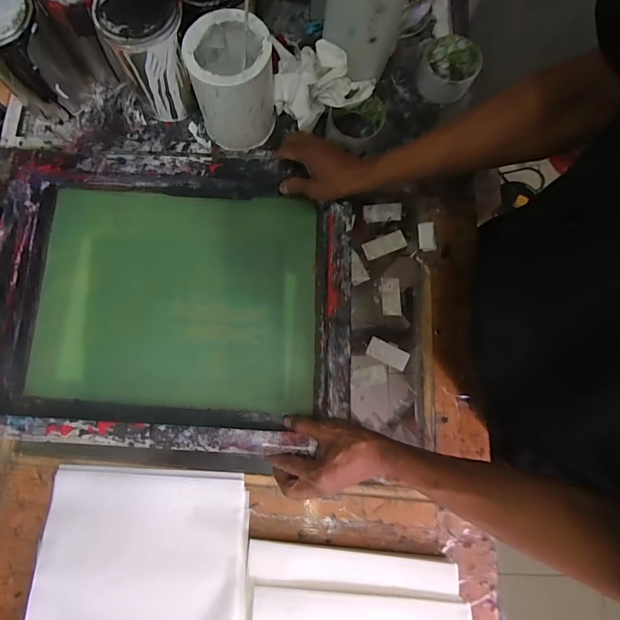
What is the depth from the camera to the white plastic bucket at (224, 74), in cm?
53.8
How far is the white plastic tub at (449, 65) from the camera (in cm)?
57.8
